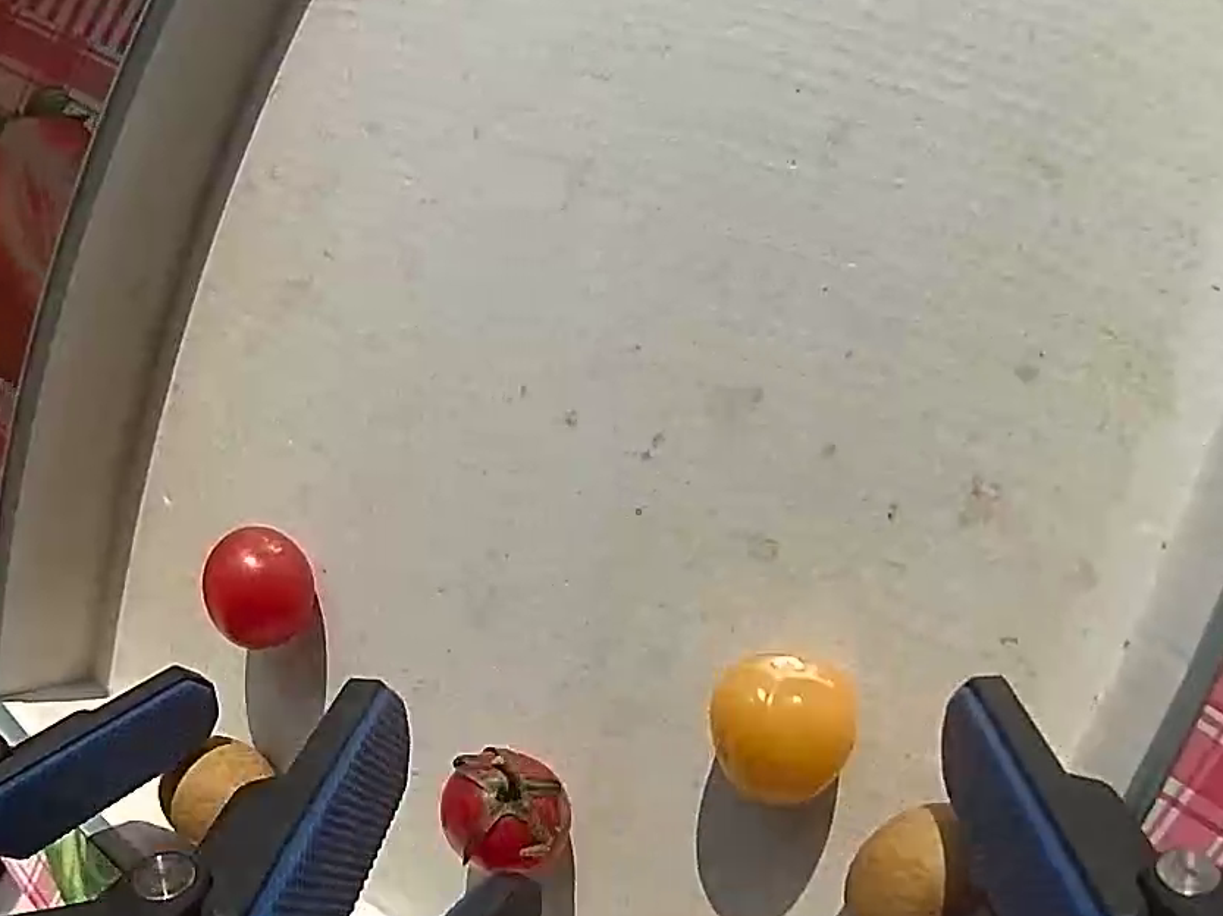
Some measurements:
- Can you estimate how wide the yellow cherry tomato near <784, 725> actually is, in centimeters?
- Best guess: 2.2cm.
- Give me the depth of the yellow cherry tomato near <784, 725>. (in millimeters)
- Roughly 122mm.
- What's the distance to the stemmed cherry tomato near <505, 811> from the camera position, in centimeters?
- Its depth is about 13.2cm.
